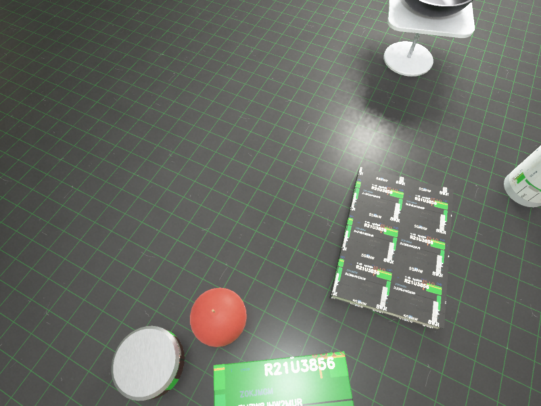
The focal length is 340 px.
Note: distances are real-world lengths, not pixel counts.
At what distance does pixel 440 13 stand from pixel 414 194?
0.30 m

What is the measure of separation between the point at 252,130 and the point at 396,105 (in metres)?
0.28

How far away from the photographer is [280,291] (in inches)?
19.38

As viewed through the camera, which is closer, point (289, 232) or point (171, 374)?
point (171, 374)

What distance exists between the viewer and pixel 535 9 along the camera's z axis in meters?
0.79

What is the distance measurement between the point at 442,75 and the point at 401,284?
1.528ft

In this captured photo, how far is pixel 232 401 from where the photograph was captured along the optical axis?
36.9 centimetres

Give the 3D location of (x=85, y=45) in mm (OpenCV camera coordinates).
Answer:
(-413, -351, 754)

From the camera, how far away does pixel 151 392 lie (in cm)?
40.5

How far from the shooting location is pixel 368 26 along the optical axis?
2.519ft

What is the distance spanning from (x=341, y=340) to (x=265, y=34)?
2.130 feet

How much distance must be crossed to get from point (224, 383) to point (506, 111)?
679 millimetres

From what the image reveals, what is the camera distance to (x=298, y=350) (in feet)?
1.50

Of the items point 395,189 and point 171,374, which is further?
point 395,189

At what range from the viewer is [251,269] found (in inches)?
20.03

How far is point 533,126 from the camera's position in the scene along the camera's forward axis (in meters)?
0.63

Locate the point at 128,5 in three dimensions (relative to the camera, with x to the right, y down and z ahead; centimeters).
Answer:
(-34.5, -48.1, 82.2)

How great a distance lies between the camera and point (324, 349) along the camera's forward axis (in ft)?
1.49

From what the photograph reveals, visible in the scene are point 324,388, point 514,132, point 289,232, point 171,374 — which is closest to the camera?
point 324,388

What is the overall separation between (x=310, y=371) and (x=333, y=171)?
12.85 inches

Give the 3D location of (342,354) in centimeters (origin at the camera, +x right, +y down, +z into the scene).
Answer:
(8.3, 17.4, 38.9)

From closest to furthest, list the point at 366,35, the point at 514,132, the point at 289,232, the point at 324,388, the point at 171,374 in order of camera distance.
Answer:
1. the point at 324,388
2. the point at 171,374
3. the point at 289,232
4. the point at 514,132
5. the point at 366,35
